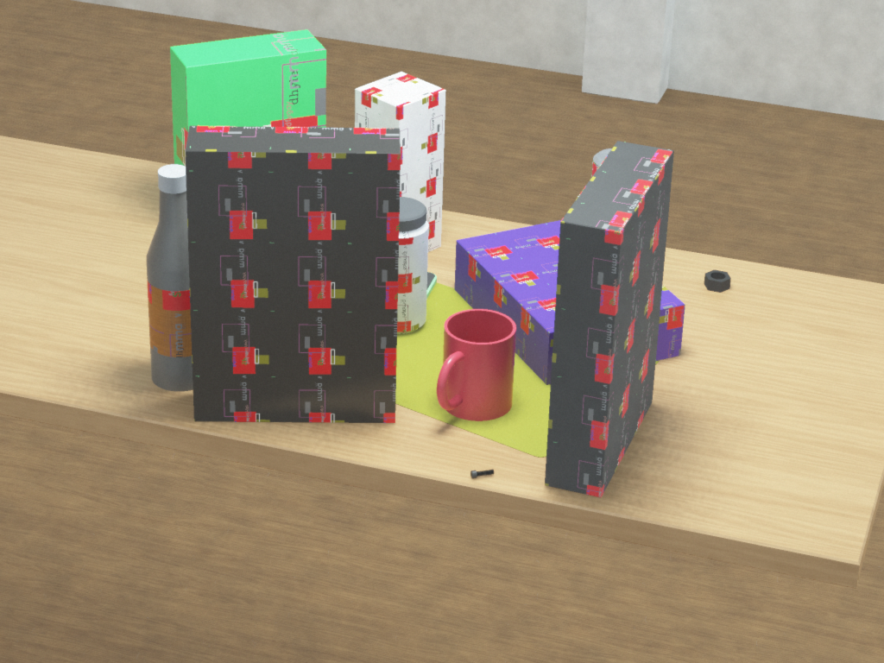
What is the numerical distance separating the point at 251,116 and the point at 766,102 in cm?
295.1

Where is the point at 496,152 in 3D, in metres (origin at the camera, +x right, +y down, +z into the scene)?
(0.124, -0.404, 4.939)

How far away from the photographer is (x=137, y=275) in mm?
2419

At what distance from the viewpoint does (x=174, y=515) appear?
143.86 inches

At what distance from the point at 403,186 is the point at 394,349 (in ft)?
1.11

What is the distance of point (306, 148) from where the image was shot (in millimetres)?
2025

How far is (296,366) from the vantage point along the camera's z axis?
213.0 centimetres

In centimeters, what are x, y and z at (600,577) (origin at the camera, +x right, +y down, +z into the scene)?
(25.5, 39.7, 353.4)

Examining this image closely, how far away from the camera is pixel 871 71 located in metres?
5.11

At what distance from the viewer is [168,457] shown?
12.490 feet

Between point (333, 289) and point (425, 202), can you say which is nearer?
point (333, 289)

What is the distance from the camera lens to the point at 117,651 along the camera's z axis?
3.33 metres

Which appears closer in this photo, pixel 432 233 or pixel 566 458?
pixel 566 458

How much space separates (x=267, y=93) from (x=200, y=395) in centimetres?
45.3

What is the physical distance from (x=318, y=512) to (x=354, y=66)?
6.308 ft

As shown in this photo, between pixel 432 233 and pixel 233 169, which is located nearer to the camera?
pixel 233 169

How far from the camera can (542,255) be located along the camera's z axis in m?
2.35

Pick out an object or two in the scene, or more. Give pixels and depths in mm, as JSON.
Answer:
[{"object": "box", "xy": [293, 273], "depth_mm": 2079}, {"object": "nut", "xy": [717, 280], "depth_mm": 2417}]
